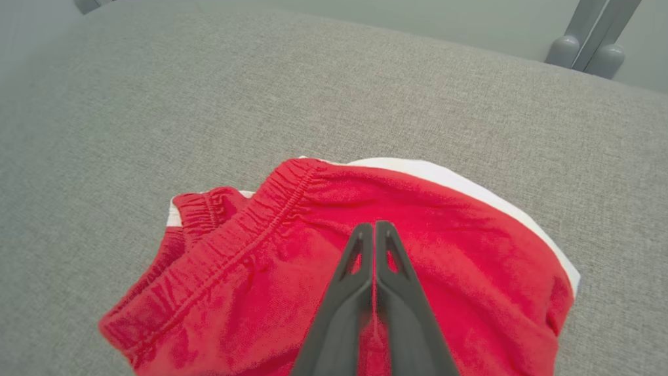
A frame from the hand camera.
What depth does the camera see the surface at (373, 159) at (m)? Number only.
0.210
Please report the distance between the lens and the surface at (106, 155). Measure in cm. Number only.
25.4
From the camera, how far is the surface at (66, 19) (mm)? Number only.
720
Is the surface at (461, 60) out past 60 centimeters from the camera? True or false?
false
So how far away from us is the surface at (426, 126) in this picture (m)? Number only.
0.229
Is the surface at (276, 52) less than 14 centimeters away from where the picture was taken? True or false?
false
